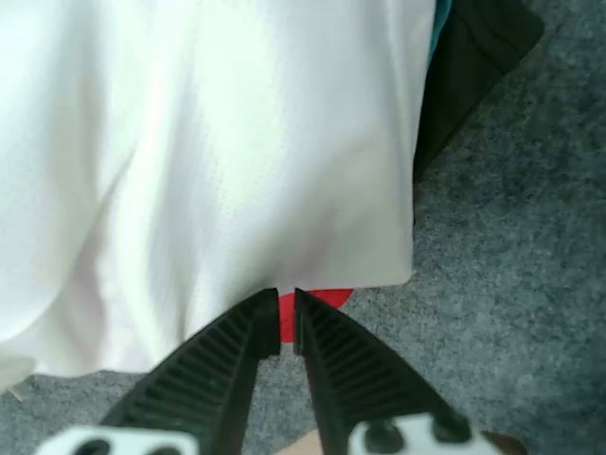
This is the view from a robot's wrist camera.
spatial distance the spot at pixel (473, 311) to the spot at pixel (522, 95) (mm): 84
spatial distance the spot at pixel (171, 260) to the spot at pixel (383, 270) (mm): 61
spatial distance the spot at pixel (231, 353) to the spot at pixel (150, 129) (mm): 51
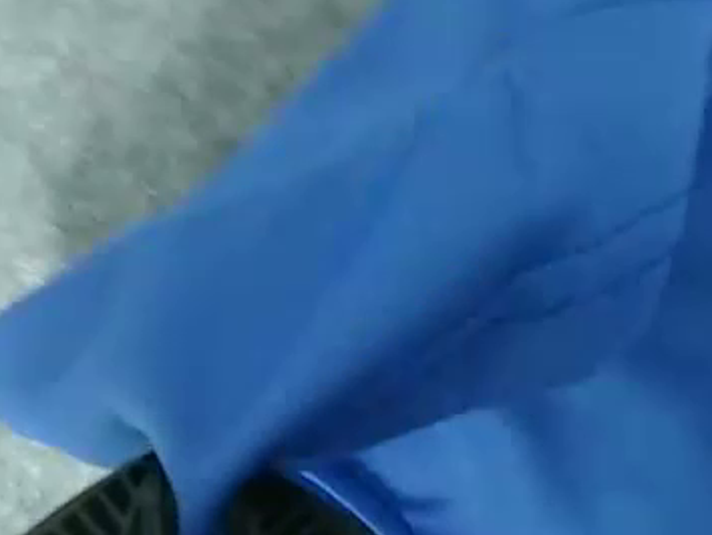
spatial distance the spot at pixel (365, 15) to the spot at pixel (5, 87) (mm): 93
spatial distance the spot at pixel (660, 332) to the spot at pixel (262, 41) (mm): 109
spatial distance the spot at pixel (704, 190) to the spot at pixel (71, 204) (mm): 145
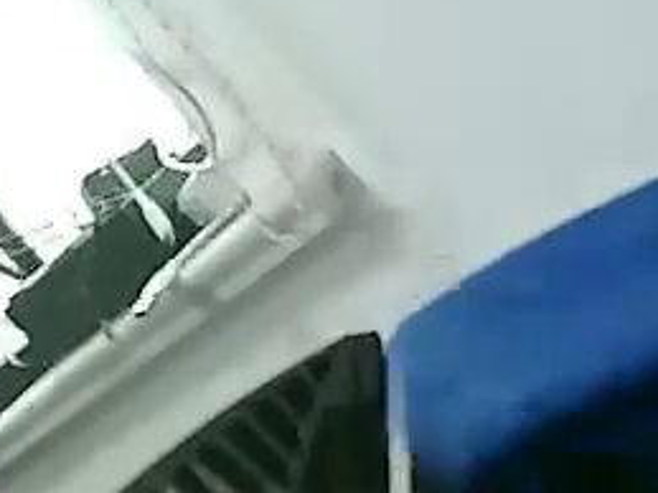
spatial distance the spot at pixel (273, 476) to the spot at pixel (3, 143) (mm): 788
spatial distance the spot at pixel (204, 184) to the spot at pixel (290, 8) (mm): 146
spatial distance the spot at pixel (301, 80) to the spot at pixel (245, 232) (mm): 94
